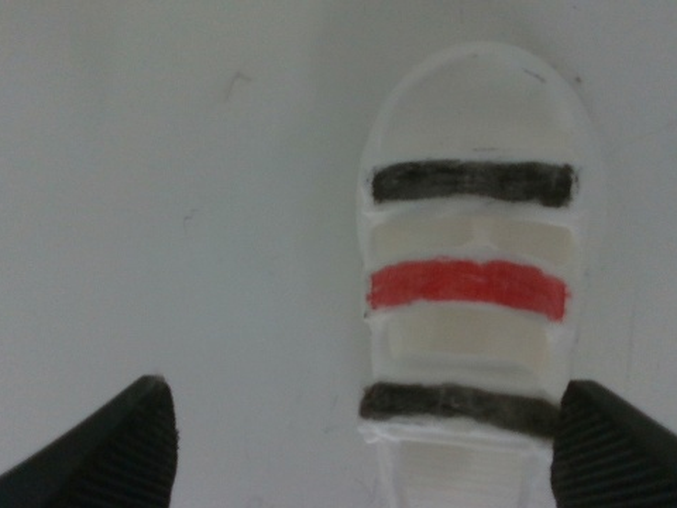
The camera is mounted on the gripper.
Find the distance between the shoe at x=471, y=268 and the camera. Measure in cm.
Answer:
It's 12.2 centimetres away.
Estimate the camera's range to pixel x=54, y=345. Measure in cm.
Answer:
Its depth is about 20.5 centimetres.
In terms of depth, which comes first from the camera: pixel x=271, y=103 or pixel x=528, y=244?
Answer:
I'd say pixel x=528, y=244.
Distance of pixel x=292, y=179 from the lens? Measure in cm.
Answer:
Looks like 17.2 centimetres.
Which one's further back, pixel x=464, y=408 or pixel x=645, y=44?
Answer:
Pixel x=645, y=44, by depth.
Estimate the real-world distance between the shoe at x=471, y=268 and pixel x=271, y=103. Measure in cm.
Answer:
7.7 centimetres
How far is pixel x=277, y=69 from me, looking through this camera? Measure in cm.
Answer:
Depth: 16.7 centimetres.
